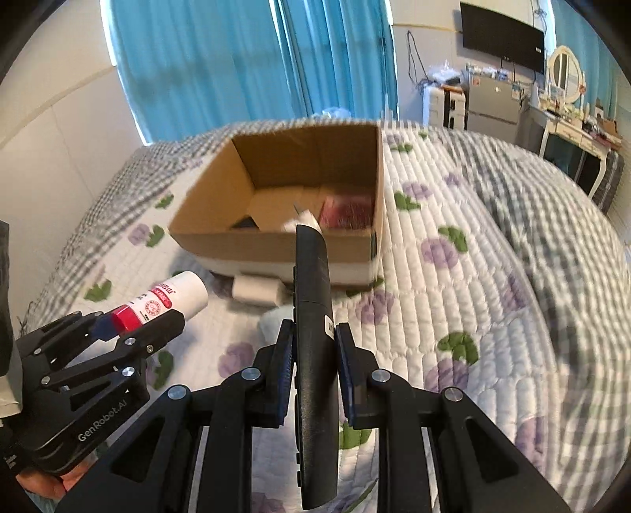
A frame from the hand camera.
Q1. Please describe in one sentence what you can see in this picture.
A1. Two black grippers hold items over a bed with a floral quilt and an open box, with blue curtains, a wall-mounted screen and a white dressing table behind.

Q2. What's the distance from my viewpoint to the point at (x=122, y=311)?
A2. About 117 mm.

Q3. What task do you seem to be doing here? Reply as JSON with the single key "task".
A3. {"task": "handling small items around an open box on a bed"}

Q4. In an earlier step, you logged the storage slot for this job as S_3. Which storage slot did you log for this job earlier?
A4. Slot S_3

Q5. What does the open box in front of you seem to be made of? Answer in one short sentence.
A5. It seems to be made of cardboard.

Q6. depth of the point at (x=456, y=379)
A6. About 164 mm.

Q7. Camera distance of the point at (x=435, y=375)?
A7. About 181 mm.

